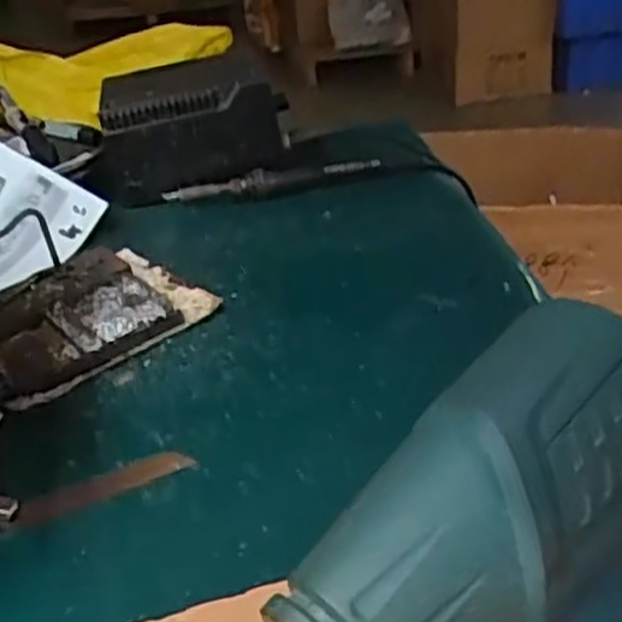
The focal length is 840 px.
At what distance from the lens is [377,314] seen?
548 millimetres

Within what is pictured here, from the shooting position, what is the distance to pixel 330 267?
1.977 feet

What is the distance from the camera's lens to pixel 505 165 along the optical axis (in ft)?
4.969

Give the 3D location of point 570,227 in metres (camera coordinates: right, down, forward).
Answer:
(0.386, -0.123, 1.250)

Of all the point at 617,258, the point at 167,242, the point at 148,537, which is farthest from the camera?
the point at 617,258

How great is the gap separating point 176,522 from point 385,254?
0.281 metres

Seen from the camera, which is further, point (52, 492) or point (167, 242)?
point (167, 242)

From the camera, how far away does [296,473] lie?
418mm

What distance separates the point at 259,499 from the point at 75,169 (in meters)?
0.393

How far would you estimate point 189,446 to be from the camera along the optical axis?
0.437 meters

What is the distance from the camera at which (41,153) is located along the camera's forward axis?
2.230ft

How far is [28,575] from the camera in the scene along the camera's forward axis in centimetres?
37.1

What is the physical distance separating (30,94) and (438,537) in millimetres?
1264

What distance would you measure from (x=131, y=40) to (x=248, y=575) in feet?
3.406

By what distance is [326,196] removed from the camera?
68.0 cm

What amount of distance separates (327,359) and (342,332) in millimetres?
27

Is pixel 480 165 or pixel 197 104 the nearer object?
pixel 197 104

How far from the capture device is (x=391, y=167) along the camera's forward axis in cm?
70.4

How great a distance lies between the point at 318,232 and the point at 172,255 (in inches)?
4.45

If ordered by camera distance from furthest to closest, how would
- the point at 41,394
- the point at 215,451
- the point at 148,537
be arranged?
the point at 41,394
the point at 215,451
the point at 148,537

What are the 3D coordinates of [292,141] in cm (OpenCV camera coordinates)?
(-1.5, -14.5, 71.3)

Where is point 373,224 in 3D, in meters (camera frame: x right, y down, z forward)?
(0.048, -0.067, 0.651)

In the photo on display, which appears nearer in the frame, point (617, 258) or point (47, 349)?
point (47, 349)
